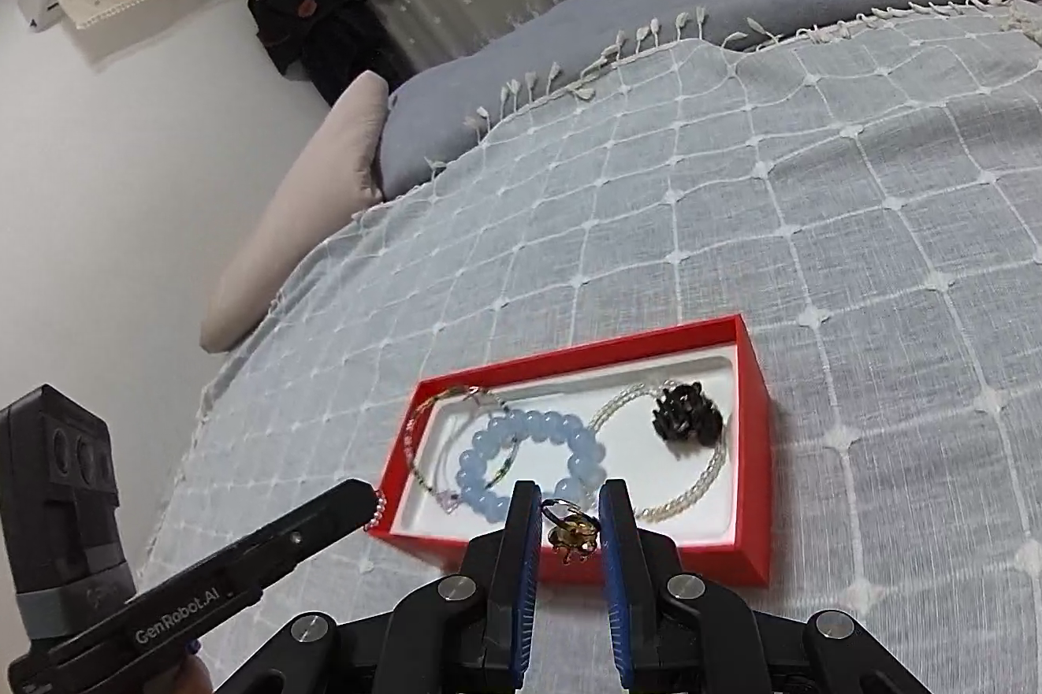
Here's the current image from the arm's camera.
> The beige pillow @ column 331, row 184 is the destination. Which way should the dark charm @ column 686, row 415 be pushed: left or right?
Left
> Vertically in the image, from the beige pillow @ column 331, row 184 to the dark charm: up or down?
Down
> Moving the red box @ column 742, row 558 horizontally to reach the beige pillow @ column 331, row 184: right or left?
Left
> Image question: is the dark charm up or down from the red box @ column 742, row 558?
Up
